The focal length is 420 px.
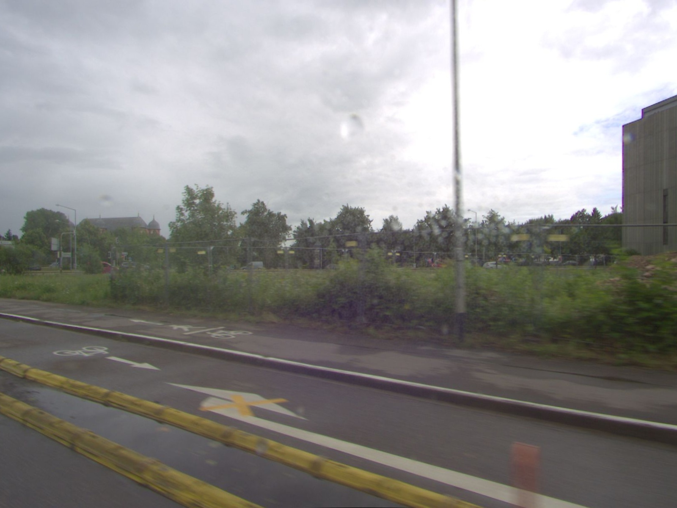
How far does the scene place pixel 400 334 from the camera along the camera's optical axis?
7.74 metres

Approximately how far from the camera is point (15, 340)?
28.0 feet

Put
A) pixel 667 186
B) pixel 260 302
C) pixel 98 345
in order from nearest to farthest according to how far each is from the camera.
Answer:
pixel 98 345
pixel 260 302
pixel 667 186

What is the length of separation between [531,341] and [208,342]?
5623mm

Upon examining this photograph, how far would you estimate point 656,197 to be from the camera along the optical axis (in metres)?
62.0

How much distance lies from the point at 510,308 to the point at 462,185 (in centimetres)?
228

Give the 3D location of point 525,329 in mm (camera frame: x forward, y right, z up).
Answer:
(6879, 3182, -1240)

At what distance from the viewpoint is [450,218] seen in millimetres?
64964

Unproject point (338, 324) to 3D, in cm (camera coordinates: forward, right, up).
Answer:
(877, 1, -143)

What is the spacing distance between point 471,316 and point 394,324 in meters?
1.64

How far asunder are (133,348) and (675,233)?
7422 centimetres

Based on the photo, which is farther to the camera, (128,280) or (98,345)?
(128,280)

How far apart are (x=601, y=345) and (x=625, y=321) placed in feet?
1.87

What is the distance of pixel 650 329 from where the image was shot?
5.95 m

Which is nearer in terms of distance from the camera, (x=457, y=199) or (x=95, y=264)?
(x=457, y=199)

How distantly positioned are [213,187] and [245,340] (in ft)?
57.5

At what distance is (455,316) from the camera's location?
300 inches

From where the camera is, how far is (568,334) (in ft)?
21.7

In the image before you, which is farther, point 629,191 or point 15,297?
point 629,191

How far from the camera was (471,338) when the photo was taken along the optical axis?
22.7ft

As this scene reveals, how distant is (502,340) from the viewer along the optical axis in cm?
702

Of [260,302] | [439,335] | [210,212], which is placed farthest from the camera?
[210,212]

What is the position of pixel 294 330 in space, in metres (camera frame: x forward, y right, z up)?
(8.71, -0.91, -1.54)
